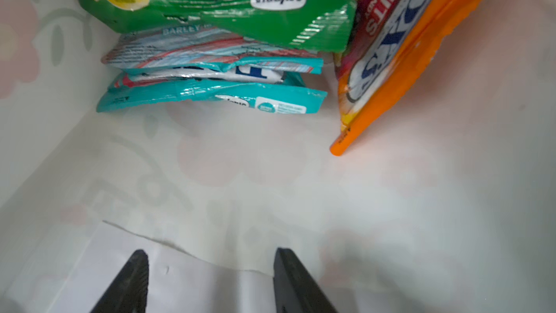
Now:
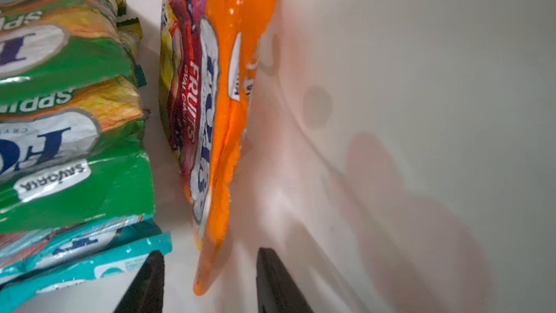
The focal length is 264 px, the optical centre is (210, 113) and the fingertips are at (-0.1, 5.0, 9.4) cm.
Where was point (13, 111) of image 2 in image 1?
out of view
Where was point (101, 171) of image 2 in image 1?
[312, 5]
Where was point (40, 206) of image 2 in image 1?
[262, 18]
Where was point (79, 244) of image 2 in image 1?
[254, 73]
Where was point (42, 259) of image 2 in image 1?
[228, 71]
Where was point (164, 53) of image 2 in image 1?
out of view
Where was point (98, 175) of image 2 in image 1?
[309, 8]
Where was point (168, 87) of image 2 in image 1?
out of view
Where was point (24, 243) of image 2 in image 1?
[227, 51]
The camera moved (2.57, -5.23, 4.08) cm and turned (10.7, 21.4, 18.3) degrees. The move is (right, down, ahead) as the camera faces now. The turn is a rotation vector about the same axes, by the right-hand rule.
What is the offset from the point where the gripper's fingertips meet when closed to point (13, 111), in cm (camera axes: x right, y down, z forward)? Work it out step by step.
Match in image 1: out of view, so can't triangulate
Depth ≈ 11.0 cm
Right of the camera = (x − centre x) × depth ÷ focal length = (13 − 210) × 11.0 ÷ 264 = -8.2 cm
Down from the camera = (y − centre y) × depth ÷ focal length = (111 − 113) × 11.0 ÷ 264 = -0.1 cm
From the fingertips = (right, down, depth) − fingertips = (-8.2, -0.1, 11.0) − (-0.1, 5.0, 9.4) = (-8.1, -5.1, 1.6) cm
If I closed now, would that point be between the fingertips? no
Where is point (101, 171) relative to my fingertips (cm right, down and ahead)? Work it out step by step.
Match in image 1: (312, 5)
Lens distortion: small, but non-square pixels can throw off triangulation
Depth ≈ 11.0 cm
Right of the camera ≈ -4.5 cm
Down from the camera ≈ 2.2 cm
From the fingertips = (right, down, depth) − fingertips = (-4.5, 2.2, 11.0) − (-0.1, 5.0, 9.4) = (-4.4, -2.8, 1.6) cm
If I closed now, would that point be between the fingertips? no
